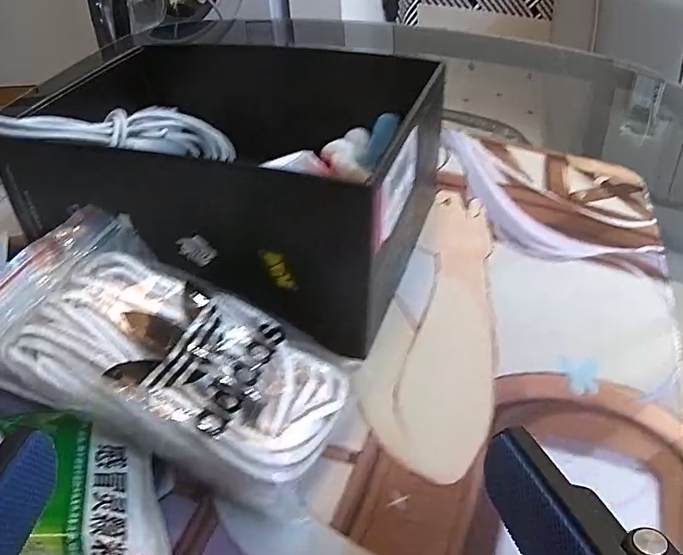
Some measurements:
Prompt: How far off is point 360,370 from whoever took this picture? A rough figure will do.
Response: 19 cm

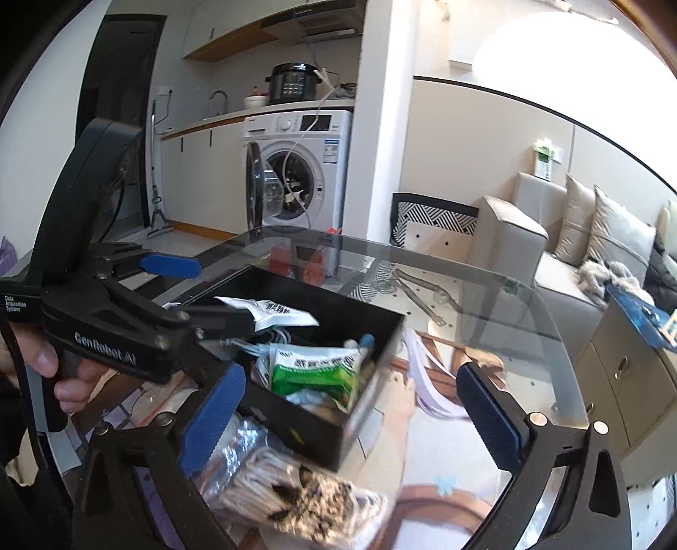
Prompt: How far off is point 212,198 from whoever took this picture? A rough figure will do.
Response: 156 cm

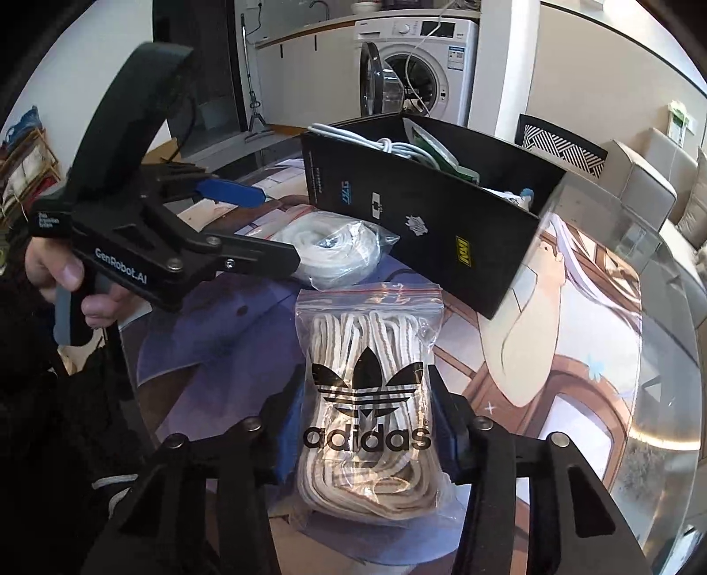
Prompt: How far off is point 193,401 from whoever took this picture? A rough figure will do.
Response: 12 cm

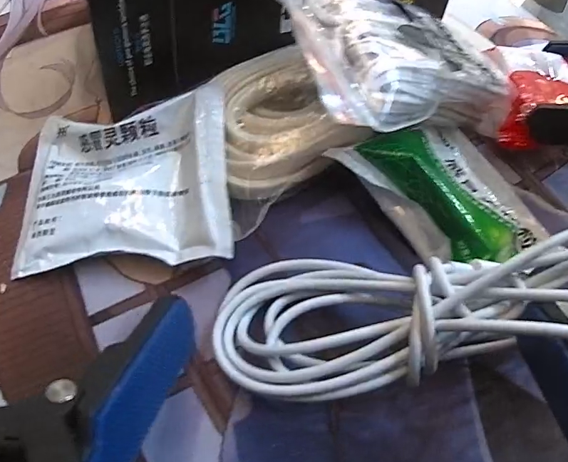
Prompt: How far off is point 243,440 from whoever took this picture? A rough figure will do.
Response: 11 cm

